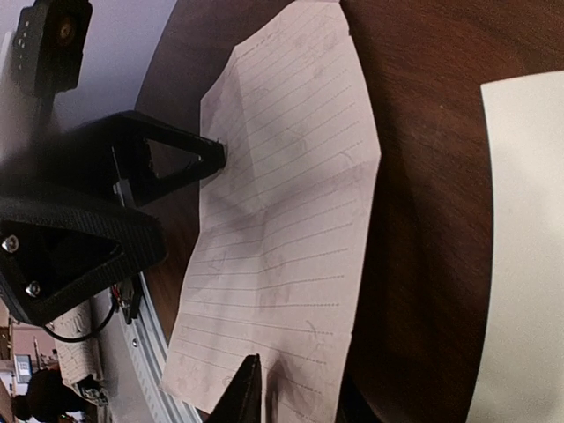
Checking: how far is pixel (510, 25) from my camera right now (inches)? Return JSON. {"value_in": 2.6}
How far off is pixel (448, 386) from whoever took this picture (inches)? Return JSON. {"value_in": 2.9}
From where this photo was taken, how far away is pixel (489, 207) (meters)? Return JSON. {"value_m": 0.074}
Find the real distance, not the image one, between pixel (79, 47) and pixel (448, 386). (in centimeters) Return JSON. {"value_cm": 21.5}
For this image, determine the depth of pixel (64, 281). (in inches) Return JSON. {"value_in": 3.6}
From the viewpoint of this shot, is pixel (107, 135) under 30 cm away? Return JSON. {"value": true}
